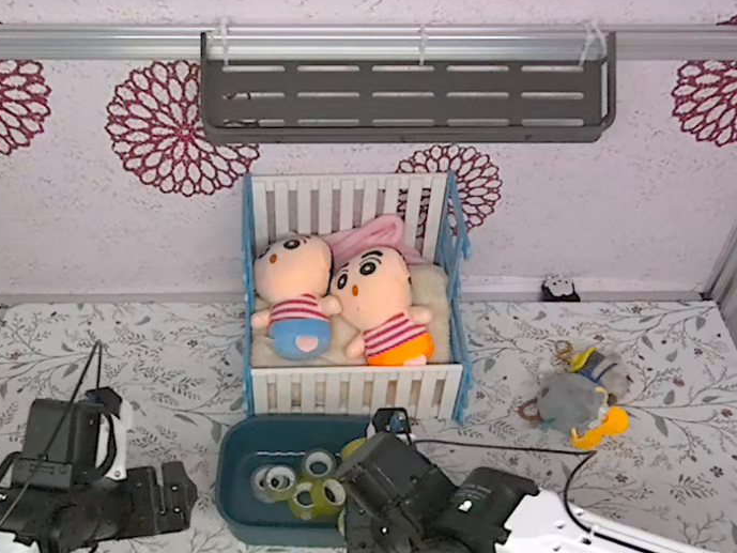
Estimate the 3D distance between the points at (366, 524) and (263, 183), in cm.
54.9
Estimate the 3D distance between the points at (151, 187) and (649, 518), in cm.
80.4
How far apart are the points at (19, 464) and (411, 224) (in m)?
0.711
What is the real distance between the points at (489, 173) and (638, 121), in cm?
20.3
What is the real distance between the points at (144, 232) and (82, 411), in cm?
57.7
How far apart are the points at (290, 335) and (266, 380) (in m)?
0.075
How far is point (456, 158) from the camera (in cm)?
111.4
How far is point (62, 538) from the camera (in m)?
0.603
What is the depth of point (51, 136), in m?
1.067
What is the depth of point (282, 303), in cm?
108.1
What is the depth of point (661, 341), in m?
1.191
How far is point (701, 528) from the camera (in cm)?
99.3
